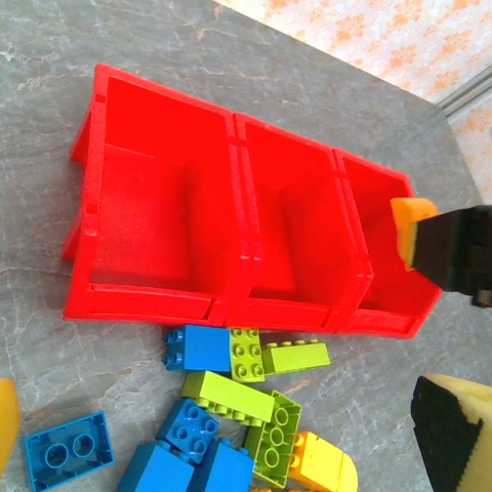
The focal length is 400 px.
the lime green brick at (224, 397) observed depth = 11 inches
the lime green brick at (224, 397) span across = 1 inch
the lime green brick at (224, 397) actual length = 3 inches
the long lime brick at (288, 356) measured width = 1 inch
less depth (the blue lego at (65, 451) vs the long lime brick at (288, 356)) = the blue lego
